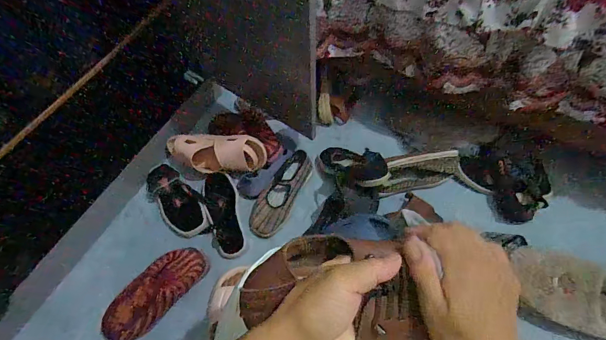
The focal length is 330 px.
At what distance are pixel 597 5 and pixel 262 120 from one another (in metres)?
0.708

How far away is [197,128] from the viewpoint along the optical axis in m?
0.879

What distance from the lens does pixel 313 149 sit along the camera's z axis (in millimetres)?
899

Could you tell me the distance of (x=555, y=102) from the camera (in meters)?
0.658

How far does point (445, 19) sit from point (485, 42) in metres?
0.089

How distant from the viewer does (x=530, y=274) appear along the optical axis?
63.1 centimetres

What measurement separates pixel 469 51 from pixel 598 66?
0.689ft

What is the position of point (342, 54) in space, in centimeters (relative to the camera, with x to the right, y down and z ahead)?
(9.6, -28.4, 80.9)

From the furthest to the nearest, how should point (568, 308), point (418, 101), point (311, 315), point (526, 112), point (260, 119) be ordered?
point (260, 119) > point (418, 101) > point (526, 112) > point (568, 308) > point (311, 315)

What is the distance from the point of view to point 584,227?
809mm

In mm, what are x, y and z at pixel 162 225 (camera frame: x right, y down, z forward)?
(-353, 140, 838)

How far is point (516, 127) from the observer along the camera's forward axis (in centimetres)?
73.4

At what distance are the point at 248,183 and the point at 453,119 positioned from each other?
516 millimetres

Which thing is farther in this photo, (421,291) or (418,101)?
(418,101)

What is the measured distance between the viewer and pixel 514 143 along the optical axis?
0.751 meters

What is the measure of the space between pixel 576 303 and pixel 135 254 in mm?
921

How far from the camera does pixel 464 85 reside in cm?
71.3

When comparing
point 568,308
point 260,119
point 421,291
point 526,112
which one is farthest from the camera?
point 260,119

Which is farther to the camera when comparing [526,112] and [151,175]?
[151,175]

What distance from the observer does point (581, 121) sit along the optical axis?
662 millimetres

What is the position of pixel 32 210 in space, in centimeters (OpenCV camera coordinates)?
(-52.5, 7.9, 64.9)

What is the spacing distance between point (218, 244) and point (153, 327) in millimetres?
215
